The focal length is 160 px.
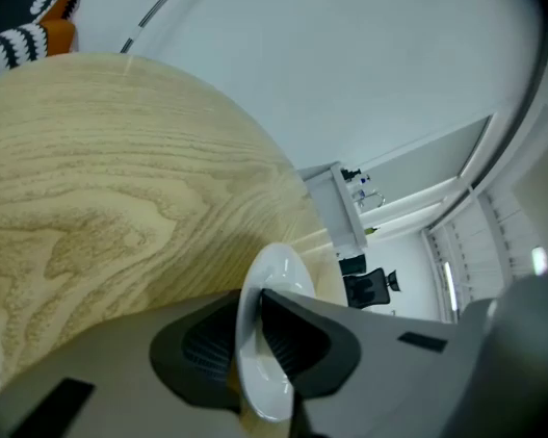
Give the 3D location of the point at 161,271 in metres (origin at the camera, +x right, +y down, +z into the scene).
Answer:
(-0.057, 0.027, 0.066)

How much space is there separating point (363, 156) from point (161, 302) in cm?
105.4

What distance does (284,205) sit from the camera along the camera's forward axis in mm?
227

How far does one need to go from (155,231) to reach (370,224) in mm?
2600

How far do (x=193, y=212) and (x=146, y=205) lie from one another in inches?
1.25

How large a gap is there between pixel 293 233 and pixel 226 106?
216mm

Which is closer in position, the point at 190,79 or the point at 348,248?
the point at 190,79

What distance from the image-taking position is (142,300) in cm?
5.3

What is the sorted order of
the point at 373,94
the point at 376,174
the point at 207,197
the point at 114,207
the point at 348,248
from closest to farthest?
1. the point at 114,207
2. the point at 207,197
3. the point at 373,94
4. the point at 348,248
5. the point at 376,174

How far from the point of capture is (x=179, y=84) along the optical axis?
0.12 metres

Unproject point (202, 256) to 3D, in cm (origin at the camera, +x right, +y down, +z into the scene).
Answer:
(-4.5, 2.4, 9.1)

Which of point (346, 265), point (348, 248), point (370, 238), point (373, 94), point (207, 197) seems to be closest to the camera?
point (207, 197)

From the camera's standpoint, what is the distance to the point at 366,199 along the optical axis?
118.3cm

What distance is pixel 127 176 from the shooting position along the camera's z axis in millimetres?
64

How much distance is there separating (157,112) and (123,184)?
0.254 ft

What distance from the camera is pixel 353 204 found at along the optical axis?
0.77 meters

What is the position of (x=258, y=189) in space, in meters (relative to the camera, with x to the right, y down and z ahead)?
(-0.018, -0.034, 0.182)

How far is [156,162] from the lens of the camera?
8.3cm

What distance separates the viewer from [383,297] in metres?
1.70

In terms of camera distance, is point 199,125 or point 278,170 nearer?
point 199,125

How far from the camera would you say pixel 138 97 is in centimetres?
7.8

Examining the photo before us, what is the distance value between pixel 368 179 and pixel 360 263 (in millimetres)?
1733

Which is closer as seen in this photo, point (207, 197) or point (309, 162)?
point (207, 197)
